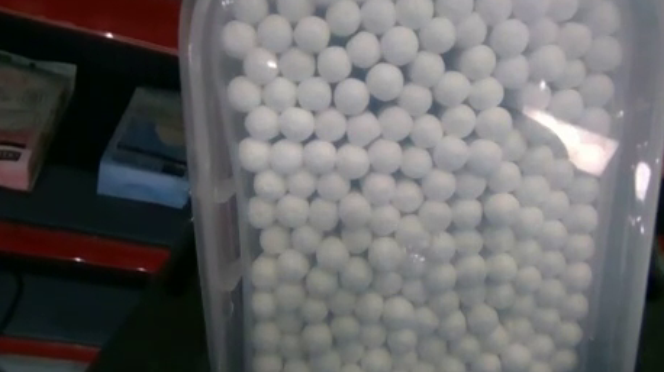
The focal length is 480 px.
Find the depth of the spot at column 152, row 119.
Its depth is about 0.707m.
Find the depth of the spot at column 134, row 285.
Its depth is about 0.983m.
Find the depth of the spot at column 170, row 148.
Its depth is about 0.685m.
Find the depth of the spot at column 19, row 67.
Its depth is about 0.701m.
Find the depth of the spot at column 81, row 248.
Its depth is about 0.648m.
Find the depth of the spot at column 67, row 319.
Its depth is about 0.924m.
